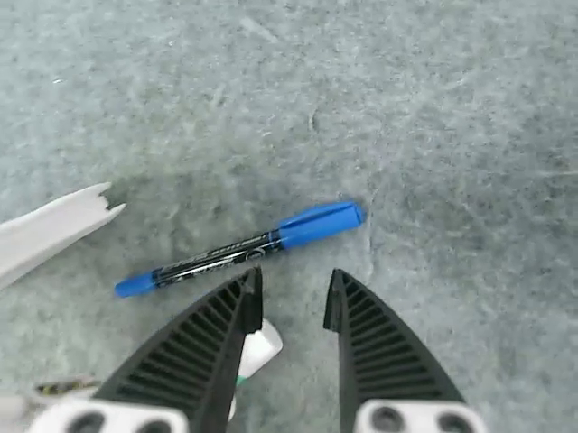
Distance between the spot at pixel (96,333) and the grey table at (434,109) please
Approx. 233 millimeters

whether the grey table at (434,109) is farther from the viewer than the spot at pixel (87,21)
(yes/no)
No

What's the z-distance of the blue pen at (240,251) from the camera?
Approx. 216 millimeters

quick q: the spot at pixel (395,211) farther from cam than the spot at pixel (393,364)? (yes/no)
Yes

